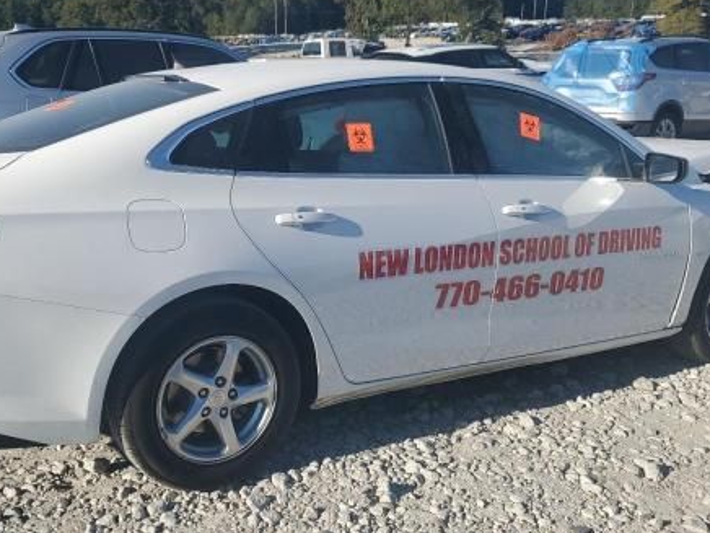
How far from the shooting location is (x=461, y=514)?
3319mm

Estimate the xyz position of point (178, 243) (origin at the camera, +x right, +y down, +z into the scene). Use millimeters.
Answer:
(-610, -79, 3119)

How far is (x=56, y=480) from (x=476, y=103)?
2357 millimetres

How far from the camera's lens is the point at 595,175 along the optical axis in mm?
4329

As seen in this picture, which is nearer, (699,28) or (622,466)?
(622,466)

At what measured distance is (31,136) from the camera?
338cm

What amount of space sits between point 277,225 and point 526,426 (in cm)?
152

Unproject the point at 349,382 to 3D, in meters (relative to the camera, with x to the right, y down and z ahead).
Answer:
(-0.02, 0.46, 3.63)

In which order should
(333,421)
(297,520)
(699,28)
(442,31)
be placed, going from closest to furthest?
1. (297,520)
2. (333,421)
3. (699,28)
4. (442,31)

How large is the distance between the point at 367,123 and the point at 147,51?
20.7 feet

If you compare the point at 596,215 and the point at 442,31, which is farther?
the point at 442,31

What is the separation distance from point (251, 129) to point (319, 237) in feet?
1.59

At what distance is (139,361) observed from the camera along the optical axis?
3.08m

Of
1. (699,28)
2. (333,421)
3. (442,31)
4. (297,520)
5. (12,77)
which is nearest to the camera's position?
(297,520)

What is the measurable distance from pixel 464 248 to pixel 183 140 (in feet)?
4.09

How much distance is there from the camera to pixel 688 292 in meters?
4.66

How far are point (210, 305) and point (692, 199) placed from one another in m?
2.65

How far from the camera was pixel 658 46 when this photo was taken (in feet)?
44.4

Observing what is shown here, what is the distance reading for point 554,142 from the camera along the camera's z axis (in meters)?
4.26

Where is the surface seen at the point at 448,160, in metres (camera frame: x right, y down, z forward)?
(0.39, -0.44, 3.89)

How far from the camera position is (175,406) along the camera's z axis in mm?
3317

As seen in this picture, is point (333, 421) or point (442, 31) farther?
point (442, 31)

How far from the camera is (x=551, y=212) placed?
4067mm
